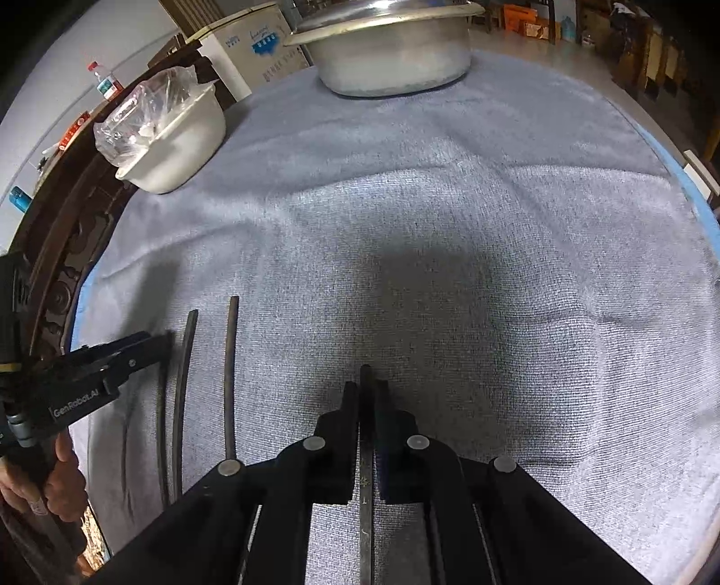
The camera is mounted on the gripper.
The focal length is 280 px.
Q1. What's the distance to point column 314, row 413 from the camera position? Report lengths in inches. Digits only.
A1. 5

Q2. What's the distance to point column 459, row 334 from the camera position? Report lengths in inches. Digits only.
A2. 5

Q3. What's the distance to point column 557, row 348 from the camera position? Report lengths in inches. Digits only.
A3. 4

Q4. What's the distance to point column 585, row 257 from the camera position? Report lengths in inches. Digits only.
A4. 4

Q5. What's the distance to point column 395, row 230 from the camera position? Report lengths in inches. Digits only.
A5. 6

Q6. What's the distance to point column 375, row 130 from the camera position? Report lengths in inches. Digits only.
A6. 7

